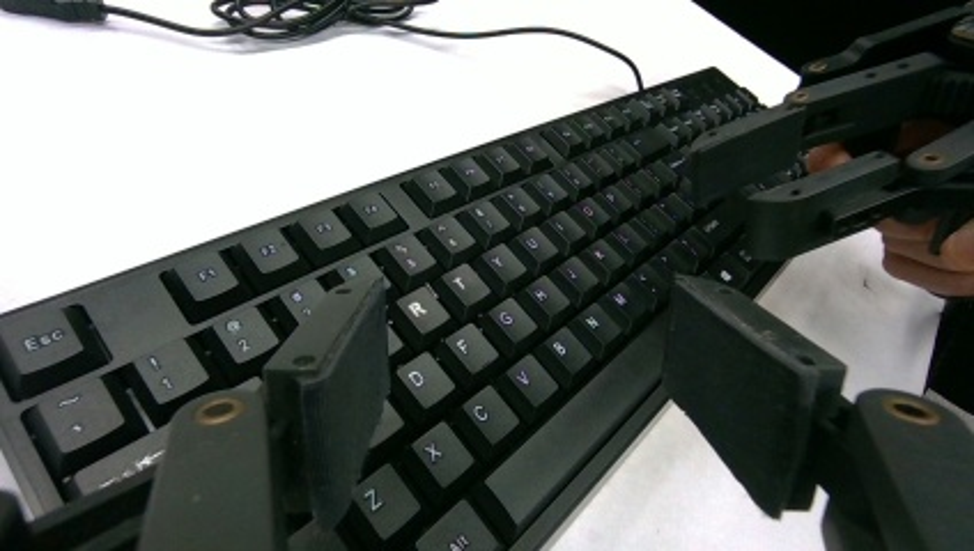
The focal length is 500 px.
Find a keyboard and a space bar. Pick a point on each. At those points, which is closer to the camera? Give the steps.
Keyboard: at (529, 239), depth: about 19.2 cm
Space bar: at (529, 478), depth: about 14.0 cm
Comparison: 14.0 < 19.2
Closer to the camera: space bar
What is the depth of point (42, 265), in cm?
14.9
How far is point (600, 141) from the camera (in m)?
0.256
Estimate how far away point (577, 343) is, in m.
0.171
